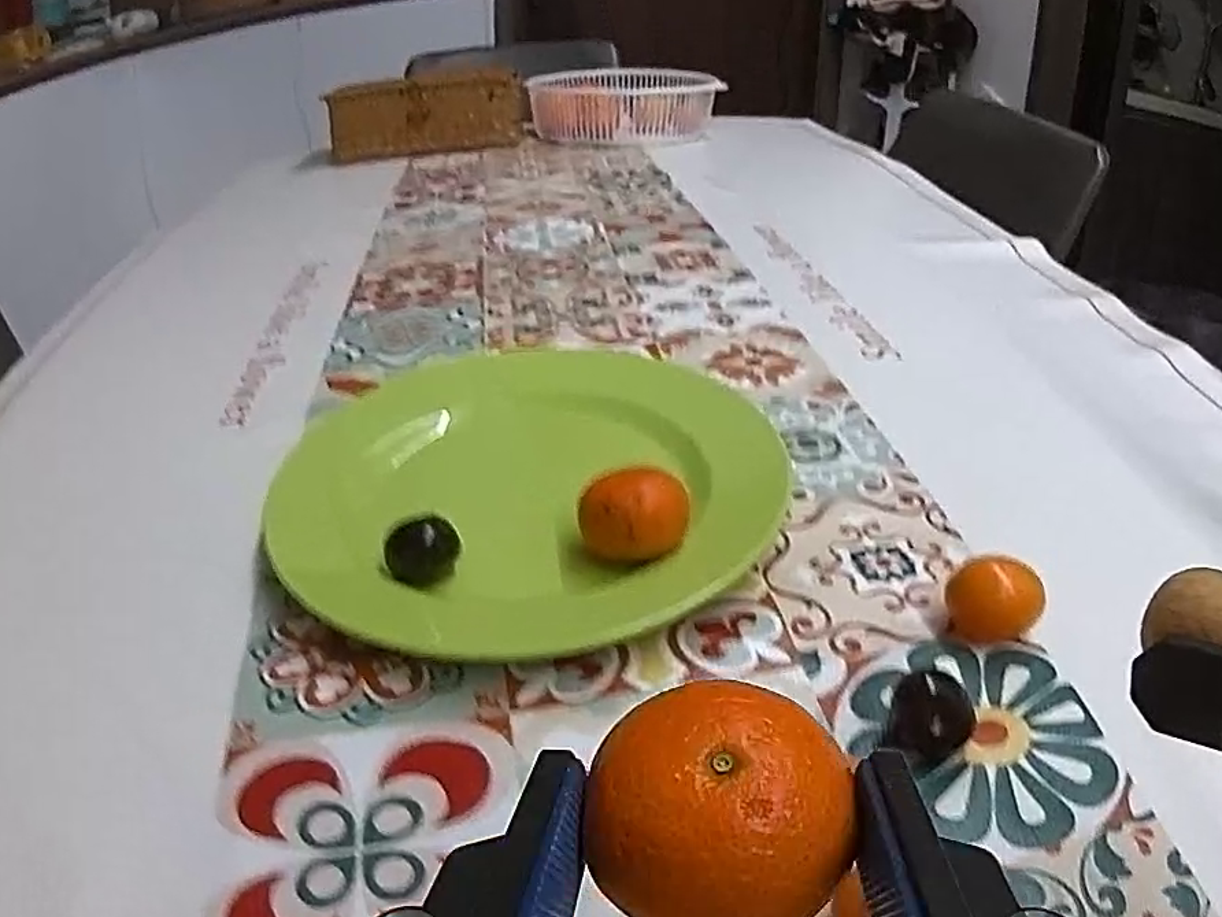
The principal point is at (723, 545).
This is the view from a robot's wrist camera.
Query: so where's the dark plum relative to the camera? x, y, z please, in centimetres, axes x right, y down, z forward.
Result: (-10.5, -0.3, 28.8)
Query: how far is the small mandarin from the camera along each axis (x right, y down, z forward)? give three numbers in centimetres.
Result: (-2.9, -1.6, 29.3)
